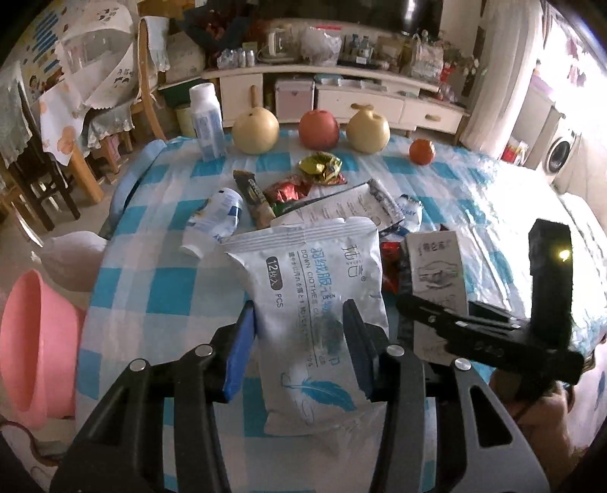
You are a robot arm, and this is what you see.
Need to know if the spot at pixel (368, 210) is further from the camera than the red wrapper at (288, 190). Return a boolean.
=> False
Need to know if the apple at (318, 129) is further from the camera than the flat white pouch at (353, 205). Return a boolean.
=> True
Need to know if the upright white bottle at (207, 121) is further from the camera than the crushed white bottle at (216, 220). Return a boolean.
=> True
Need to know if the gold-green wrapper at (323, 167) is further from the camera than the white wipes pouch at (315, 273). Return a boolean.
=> True
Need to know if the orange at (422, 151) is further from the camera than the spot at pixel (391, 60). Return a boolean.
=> False
